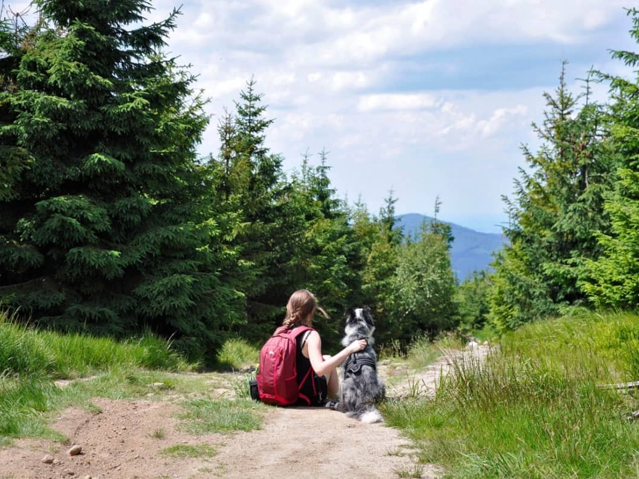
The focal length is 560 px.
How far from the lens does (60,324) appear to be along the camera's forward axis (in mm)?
10032

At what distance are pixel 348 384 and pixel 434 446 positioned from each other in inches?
69.6

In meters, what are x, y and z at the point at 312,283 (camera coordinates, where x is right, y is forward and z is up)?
(-0.28, 23.90, -1.91)

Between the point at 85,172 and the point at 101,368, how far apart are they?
411 cm

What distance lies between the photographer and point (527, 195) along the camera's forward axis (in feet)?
75.5

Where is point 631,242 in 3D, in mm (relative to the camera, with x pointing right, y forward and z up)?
(6866, 12152, -67)

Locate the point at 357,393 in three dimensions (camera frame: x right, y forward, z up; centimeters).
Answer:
(45, 649, -179)

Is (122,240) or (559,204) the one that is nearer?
(122,240)

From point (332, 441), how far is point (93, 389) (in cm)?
319

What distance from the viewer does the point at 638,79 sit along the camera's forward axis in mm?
13202

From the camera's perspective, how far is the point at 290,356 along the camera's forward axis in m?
6.67

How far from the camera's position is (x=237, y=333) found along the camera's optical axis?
18.3 meters

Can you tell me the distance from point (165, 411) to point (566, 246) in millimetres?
15659

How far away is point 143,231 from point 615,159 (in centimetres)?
1280

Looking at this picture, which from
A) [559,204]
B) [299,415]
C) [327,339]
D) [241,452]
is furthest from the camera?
[327,339]

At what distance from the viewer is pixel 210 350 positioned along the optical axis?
12.9 m

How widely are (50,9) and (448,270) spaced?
39.1 metres

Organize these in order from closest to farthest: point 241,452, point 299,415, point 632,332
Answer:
point 241,452 → point 299,415 → point 632,332

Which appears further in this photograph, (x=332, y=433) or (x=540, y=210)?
(x=540, y=210)

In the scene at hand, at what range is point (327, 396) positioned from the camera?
730cm

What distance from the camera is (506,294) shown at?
821 inches

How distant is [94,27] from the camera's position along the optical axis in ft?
36.9

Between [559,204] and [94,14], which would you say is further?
[559,204]
